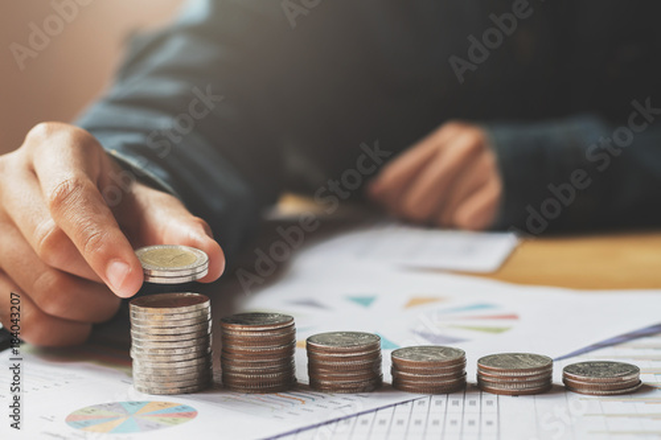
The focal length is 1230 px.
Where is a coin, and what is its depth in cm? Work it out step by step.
Location: (169, 357)
Edge pixels: (132, 358), (210, 354)
Apparent span = √((210 − 132)² + (358 − 354)²) = 78 px
Real span ≈ 2.5 cm
Distance = focal length × real span / apparent span = 1230 × 2.5 / 78 = 39.4 cm
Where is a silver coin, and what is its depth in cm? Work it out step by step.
Location: (169, 303)
Edge pixels: (128, 305), (210, 301)
Apparent span = √((210 − 128)² + (305 − 301)²) = 82 px
Real span ≈ 2.7 cm
Distance = focal length × real span / apparent span = 1230 × 2.7 / 82 = 40.5 cm
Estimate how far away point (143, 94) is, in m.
0.576
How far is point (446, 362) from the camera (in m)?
0.388
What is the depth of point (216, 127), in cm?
60.4
